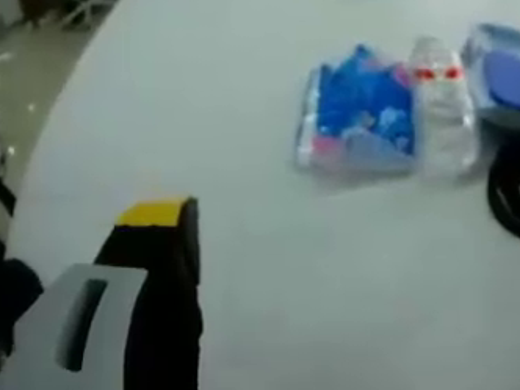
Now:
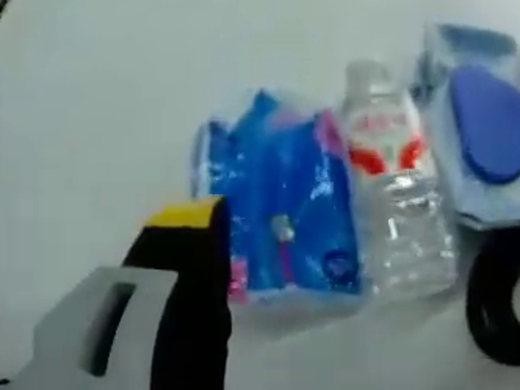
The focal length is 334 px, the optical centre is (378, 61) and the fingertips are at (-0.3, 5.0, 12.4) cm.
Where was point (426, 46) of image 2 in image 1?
[470, 35]
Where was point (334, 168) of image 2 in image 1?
[402, 94]
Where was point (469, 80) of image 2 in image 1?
[498, 57]
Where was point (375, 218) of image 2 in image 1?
[427, 116]
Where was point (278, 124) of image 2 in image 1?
[367, 68]
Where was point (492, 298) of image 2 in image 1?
[507, 184]
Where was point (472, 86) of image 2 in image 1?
[500, 60]
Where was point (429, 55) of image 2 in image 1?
[472, 40]
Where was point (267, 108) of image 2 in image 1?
[362, 56]
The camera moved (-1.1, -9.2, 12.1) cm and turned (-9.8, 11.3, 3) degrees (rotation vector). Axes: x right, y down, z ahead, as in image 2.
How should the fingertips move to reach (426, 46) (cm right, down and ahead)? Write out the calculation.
Match in image 1: (470, 35)
Lens distortion: small
Corrected for the turn = (470, 35) rotated by (9.8, -11.3, -3) degrees = (400, -25)
Disparity in y = -25 − 46 = -71 px
Pixels from centre = -25 − 61 = -86 px
Depth = (focal length × move down − pixels from centre × move ahead) / disparity = (334 × (-9.2) − (-86) × 12.1) / (-71) = (-3072.8 − (-1040.6)) / (-71) = -2032.2 / (-71) = 28.6 cm
Right of the camera = (x − centre x) × depth / focal length = (426 − 378) × 28.6 / 334 = 4.1 cm
Down from the camera = (y − centre y) × depth / focal length = (46 − 61) × 28.6 / 334 = -1.3 cm
From the fingertips = (right, down, depth) − fingertips = (4.1, -1.3, 28.6) − (-0.3, 5.0, 12.4) = (4.4, -6.3, 16.2) cm
Between the fingers? no
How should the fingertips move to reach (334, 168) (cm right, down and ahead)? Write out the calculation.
Match in image 1: (402, 94)
Lens distortion: small
Corrected for the turn = (402, 94) rotated by (9.8, -11.3, -3) degrees = (336, 37)
Disparity in y = 37 − 168 = -131 px
Pixels from centre = 37 − 61 = -24 px
Depth = (focal length × move down − pixels from centre × move ahead) / disparity = (334 × (-9.2) − (-24) × 12.1) / (-131) = (-3072.8 − (-290.4)) / (-131) = -2782.4 / (-131) = 21.2 cm
Right of the camera ≈ -2.9 cm
Down from the camera ≈ 7.1 cm
From the fingertips = (right, down, depth) − fingertips = (-2.9, 7.1, 21.2) − (-0.3, 5.0, 12.4) = (-2.6, 2.1, 8.8) cm
Between the fingers? no
